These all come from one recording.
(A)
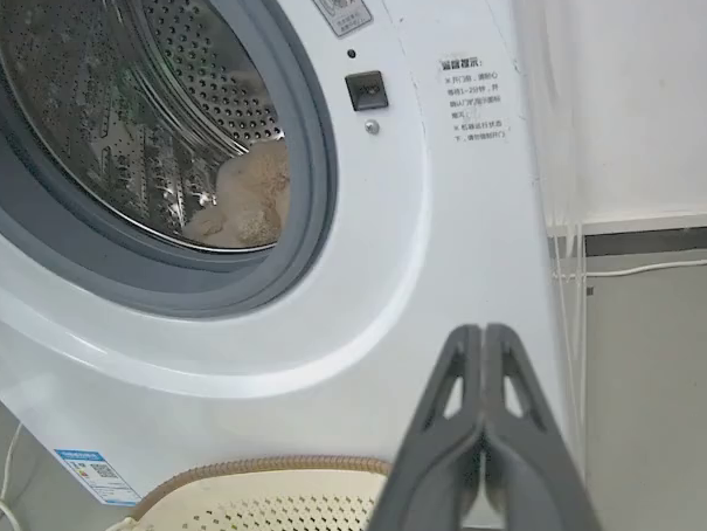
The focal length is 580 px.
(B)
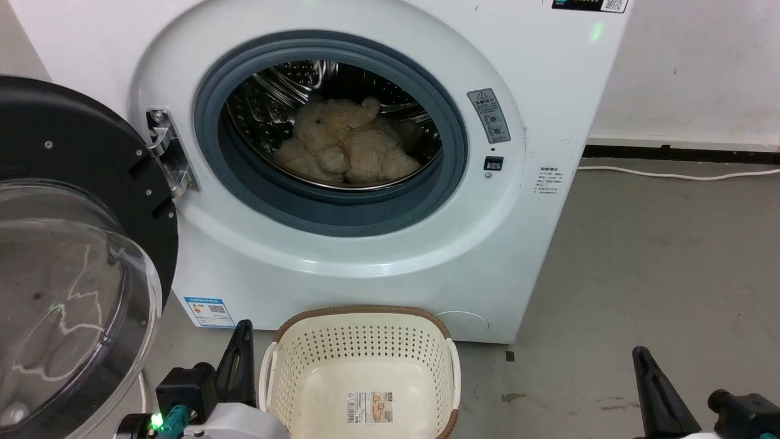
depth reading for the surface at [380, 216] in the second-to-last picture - 41 centimetres
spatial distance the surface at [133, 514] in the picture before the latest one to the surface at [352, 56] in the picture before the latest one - 48 centimetres
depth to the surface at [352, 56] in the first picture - 35 centimetres
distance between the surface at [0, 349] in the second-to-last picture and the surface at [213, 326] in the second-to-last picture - 24 centimetres
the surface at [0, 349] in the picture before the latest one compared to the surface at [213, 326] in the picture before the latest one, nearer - the surface at [213, 326] in the picture before the latest one
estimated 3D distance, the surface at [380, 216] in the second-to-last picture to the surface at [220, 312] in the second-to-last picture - 19 centimetres
